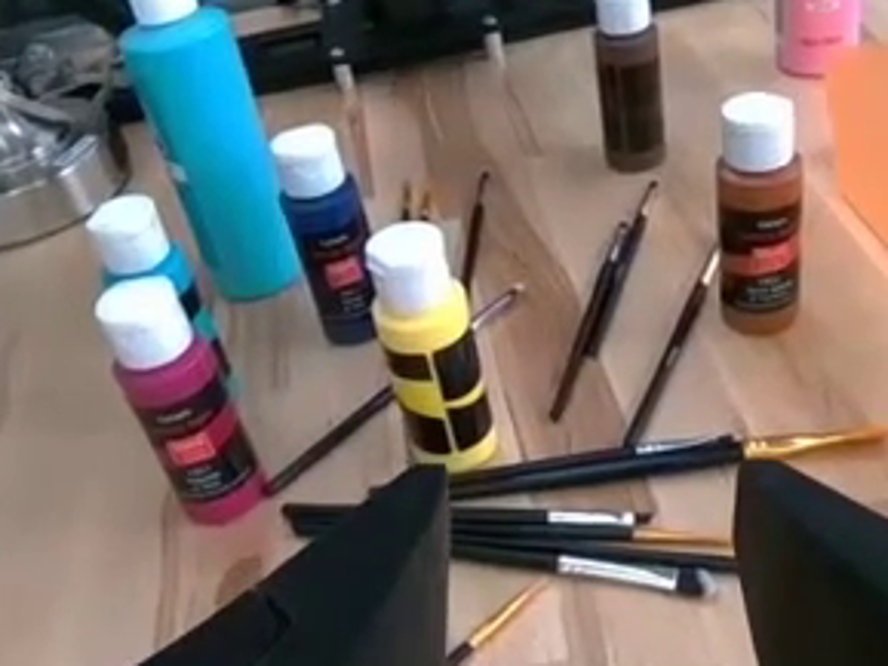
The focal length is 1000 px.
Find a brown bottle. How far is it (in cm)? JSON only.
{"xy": [757, 115], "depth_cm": 37.4}
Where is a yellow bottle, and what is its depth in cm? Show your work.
Position in the image: (428, 345)
Endpoints: (384, 358), (473, 335)
Size in pixels = sqrt((473 - 384)**2 + (358 - 335)**2) = 92 px
Real size ~ 3.3 cm
Distance = focal length * real size / size in pixels = 1000 * 3.3 / 92 = 35.9 cm
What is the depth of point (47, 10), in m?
0.654
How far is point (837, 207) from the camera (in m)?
0.492
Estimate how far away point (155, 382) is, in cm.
34.3
